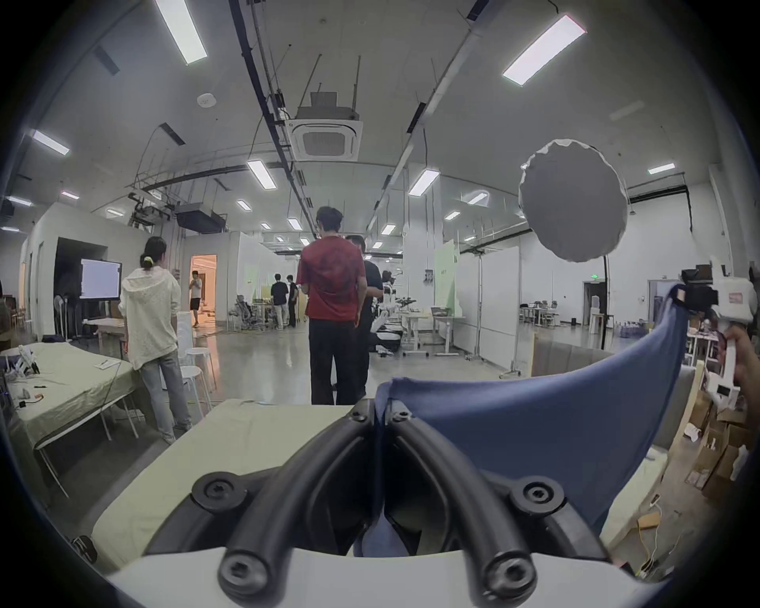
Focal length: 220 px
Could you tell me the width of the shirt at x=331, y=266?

0.42 m.

